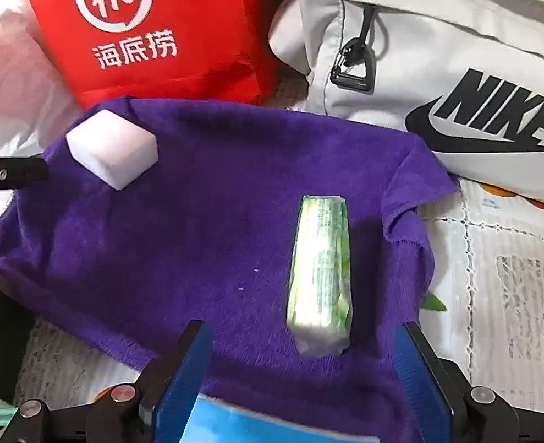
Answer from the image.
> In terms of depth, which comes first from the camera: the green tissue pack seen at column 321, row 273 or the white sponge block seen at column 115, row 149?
green tissue pack
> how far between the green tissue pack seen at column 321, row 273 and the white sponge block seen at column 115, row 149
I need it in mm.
209
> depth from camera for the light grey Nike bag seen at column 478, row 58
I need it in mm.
171
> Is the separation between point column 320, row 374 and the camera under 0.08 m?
Nope
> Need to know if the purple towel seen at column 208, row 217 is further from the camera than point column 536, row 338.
Yep
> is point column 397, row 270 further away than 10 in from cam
Nope
